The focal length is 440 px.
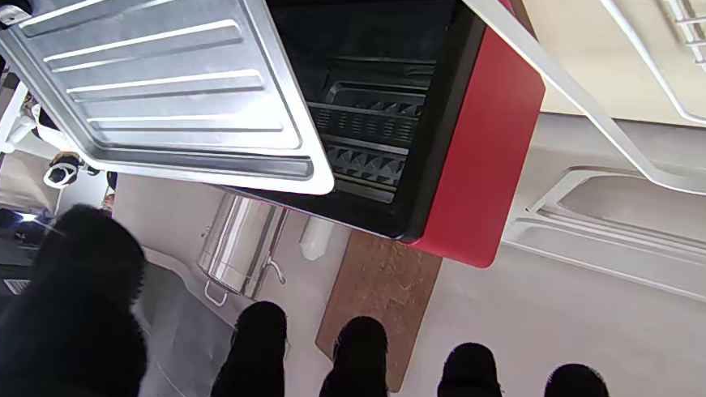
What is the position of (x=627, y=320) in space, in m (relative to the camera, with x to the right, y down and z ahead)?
(0.281, 0.125, 0.444)

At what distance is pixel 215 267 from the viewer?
31.05 inches

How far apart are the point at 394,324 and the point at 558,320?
0.651 feet

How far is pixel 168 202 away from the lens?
0.953 metres

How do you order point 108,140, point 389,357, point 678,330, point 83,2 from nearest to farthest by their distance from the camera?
point 83,2 < point 108,140 < point 678,330 < point 389,357

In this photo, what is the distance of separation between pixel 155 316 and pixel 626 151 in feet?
2.952

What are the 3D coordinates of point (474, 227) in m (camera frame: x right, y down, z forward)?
(0.087, 0.021, 0.315)

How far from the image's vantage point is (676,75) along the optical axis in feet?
1.118

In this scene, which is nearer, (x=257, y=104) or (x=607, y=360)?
(x=257, y=104)

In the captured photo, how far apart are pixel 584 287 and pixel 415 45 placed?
1.115 feet

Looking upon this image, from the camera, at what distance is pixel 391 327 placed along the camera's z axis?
1.885 feet

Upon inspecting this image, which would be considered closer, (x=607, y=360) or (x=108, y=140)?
(x=108, y=140)

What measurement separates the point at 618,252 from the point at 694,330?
3.76 inches

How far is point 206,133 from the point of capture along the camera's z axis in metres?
0.287

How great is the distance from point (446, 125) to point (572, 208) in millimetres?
307

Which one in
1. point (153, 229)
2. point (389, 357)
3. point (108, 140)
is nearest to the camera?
point (108, 140)

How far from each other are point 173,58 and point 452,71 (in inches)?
6.17

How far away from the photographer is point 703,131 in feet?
1.412

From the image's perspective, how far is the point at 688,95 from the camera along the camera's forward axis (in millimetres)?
364

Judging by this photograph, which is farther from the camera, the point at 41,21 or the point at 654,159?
the point at 654,159

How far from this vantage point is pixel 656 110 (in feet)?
1.365

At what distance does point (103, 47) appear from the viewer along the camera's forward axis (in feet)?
0.867

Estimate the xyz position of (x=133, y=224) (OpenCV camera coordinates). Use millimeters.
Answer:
(-502, 59, 1015)
